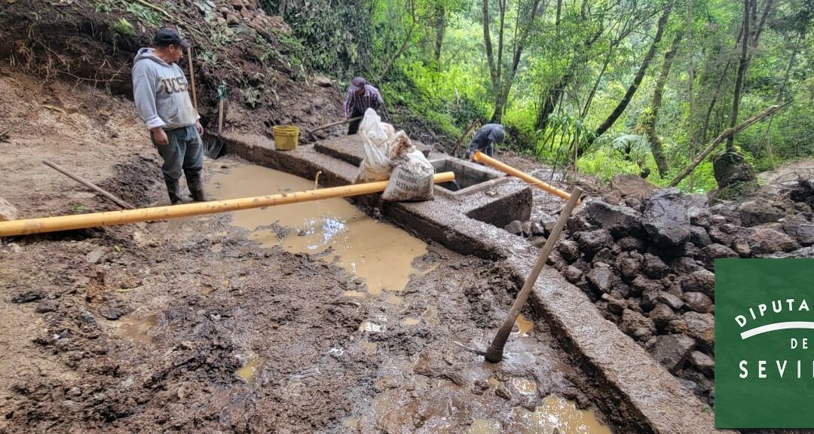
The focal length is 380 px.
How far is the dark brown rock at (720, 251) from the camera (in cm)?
280.7
